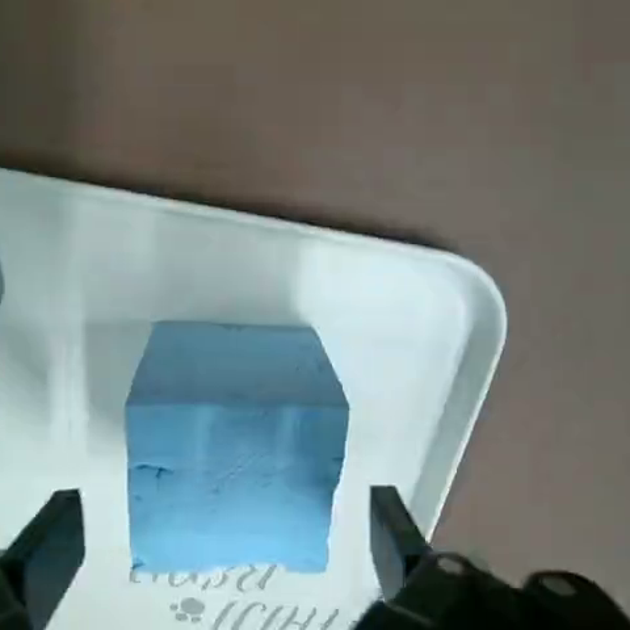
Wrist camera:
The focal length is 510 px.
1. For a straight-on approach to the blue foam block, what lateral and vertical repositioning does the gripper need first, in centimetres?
right: 0.1 cm, then up: 1.6 cm
